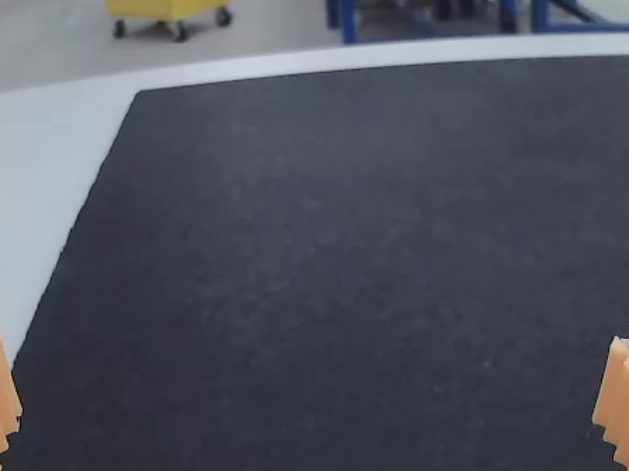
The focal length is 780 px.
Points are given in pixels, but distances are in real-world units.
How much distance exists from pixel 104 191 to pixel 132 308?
0.673 ft

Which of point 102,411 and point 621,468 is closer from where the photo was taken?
point 621,468

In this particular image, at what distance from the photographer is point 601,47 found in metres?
0.996

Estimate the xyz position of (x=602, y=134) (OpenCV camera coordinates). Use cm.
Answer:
(28.3, -9.9, 71.0)

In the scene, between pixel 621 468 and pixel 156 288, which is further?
pixel 156 288

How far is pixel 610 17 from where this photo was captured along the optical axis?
4.040 meters

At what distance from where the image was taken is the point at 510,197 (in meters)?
0.607

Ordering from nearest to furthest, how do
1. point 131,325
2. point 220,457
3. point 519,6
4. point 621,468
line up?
point 621,468, point 220,457, point 131,325, point 519,6

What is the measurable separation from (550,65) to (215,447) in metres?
0.715

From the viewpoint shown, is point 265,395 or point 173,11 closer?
point 265,395

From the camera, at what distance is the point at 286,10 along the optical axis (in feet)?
16.142

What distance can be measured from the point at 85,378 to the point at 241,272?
0.470 feet

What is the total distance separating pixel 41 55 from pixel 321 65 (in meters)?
4.145

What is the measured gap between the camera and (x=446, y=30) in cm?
387.8

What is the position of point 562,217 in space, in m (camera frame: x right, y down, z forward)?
(0.189, -0.014, 0.569)

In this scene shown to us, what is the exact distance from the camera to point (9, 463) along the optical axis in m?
0.375

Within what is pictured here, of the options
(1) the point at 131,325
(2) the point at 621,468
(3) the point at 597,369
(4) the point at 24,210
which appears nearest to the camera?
(2) the point at 621,468

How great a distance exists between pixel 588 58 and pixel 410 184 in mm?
455

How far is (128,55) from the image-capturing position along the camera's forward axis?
14.153 ft

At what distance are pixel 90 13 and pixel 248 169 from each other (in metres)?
5.398

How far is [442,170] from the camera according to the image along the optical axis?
2.166ft

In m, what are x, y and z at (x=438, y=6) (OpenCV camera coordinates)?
(0.720, -1.330, 4.302)

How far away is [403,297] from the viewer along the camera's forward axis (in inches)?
19.41
